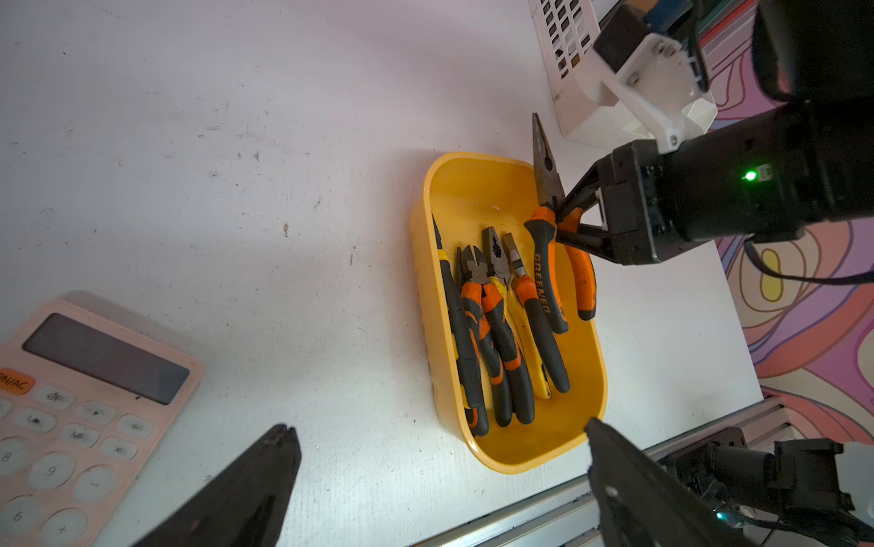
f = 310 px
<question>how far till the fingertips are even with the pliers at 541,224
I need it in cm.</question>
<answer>Only counting the approach direction, the pliers at 541,224 is forward of the fingertip plane by 17 cm.</answer>
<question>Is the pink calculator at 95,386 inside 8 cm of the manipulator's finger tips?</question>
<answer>Nope.</answer>
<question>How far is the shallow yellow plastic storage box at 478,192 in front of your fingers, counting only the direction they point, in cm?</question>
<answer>Moving straight along its axis, the tool tip reaches the level of the shallow yellow plastic storage box at 478,192 after 27 cm.</answer>
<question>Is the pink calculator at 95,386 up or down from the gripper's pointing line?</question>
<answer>For pointing at the pink calculator at 95,386, the required vertical shift in the gripper frame is down.</answer>
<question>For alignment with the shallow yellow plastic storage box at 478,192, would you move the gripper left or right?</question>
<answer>For alignment with the shallow yellow plastic storage box at 478,192, the direction of travel is right.</answer>
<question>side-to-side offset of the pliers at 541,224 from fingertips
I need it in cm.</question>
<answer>The side-to-side move that centers the gripper on the pliers at 541,224 is 8 cm right.</answer>
